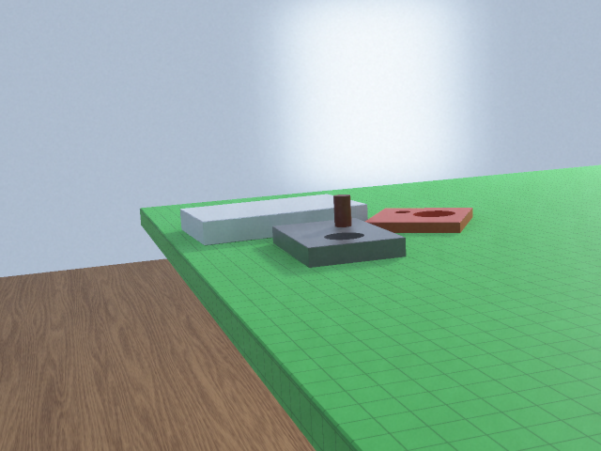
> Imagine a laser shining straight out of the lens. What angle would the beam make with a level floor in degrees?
9 deg
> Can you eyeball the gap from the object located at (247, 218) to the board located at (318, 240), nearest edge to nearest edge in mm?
32 millimetres
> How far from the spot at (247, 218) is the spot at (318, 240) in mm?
149 millimetres
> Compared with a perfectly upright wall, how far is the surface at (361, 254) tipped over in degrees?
0 deg
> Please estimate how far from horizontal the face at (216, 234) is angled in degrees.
90 deg
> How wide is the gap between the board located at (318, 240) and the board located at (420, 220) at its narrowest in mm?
11 millimetres
